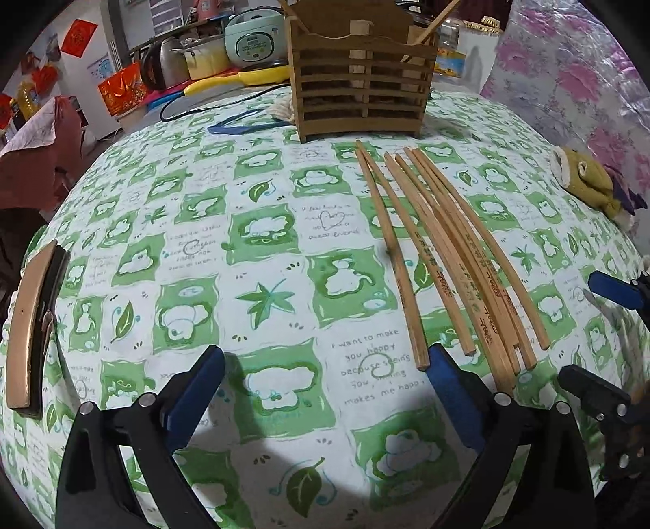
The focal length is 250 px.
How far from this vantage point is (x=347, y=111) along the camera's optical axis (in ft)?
0.71

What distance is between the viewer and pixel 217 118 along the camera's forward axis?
292mm

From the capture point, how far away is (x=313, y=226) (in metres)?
0.16

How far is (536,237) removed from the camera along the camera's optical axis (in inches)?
6.23

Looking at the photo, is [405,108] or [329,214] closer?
[329,214]

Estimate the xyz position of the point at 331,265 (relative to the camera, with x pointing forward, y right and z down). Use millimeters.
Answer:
(143, 3, -7)

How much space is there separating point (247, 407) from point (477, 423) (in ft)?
0.31

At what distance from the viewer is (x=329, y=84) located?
0.19 meters

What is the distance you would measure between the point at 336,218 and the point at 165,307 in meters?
0.12

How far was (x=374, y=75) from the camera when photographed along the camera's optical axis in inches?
7.10

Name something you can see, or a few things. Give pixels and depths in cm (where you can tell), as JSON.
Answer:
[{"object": "yellow-green mitten", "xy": [589, 178]}, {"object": "blue cord", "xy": [233, 130]}, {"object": "slatted wooden utensil holder", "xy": [359, 87], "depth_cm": 19.2}]

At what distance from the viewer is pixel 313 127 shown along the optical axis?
22.2 cm

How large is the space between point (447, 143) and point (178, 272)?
0.976 feet

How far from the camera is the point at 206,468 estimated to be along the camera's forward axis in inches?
3.09

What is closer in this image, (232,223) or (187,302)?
(187,302)

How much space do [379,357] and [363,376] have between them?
12 millimetres

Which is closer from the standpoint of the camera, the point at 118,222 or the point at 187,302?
the point at 187,302

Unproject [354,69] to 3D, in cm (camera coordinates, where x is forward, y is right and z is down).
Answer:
(17.3, 2.6, -19.5)
